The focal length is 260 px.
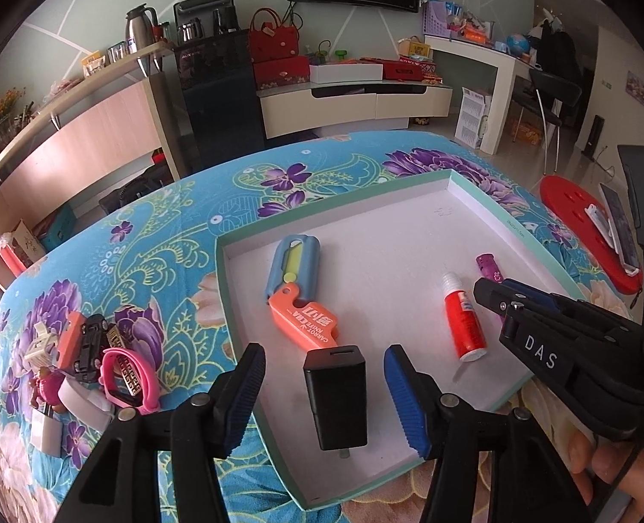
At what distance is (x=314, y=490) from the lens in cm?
11.8

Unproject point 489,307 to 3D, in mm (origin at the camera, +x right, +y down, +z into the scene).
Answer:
(111, 29, 147)

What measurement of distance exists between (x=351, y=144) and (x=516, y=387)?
1.270ft

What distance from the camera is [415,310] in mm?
200

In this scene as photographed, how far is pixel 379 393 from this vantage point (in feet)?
0.523

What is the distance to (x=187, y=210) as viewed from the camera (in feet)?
0.999

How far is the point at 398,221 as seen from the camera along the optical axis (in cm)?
27.1

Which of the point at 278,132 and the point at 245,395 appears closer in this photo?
the point at 245,395

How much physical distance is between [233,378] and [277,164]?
13.01 inches

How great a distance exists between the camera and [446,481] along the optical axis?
0.039 metres

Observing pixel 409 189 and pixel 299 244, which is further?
pixel 409 189

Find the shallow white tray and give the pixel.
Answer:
(480, 218)

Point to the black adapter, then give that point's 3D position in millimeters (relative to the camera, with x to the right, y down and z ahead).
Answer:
(337, 399), at (8, 68, 116)

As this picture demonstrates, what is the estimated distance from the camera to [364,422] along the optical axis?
0.118m

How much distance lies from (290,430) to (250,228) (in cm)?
17.8

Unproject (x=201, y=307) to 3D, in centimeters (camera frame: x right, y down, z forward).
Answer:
(-10.8, 4.0, 21.6)

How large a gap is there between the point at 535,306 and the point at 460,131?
1.861 m

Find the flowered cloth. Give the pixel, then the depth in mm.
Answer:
(168, 252), 262 mm

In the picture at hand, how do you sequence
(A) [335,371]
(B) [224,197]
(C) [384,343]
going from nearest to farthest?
(A) [335,371] → (C) [384,343] → (B) [224,197]

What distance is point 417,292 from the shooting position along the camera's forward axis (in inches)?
8.28

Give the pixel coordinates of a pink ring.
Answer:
(132, 376)
